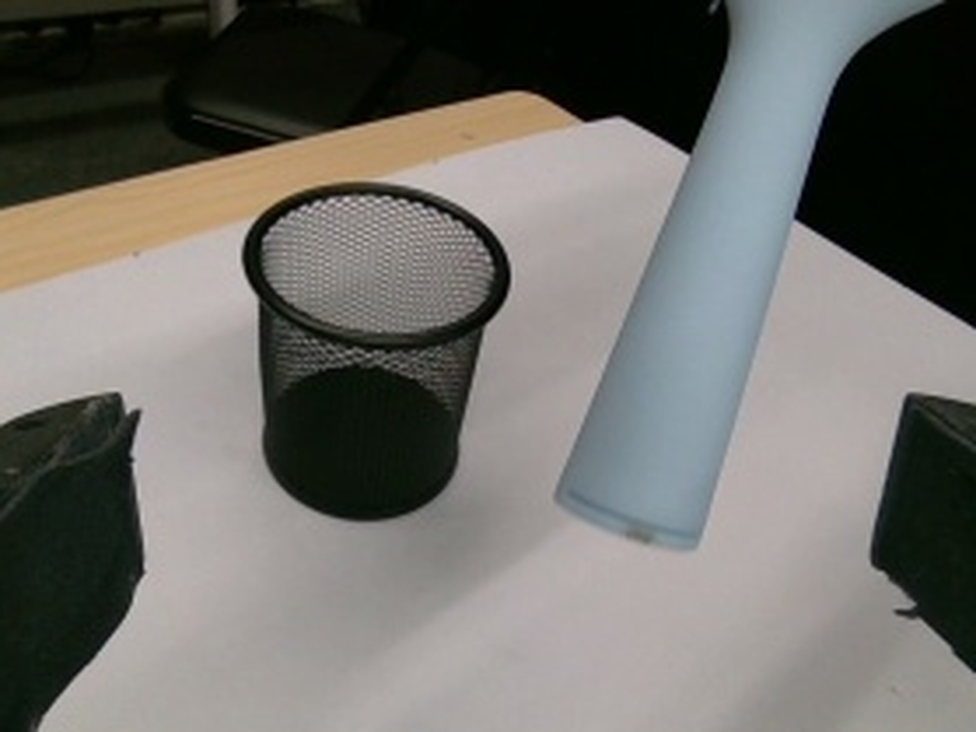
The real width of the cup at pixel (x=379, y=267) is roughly 7.8 cm.
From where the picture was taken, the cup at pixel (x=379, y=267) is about 31.0 cm away.
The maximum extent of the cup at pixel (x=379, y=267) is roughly 12.8 cm.
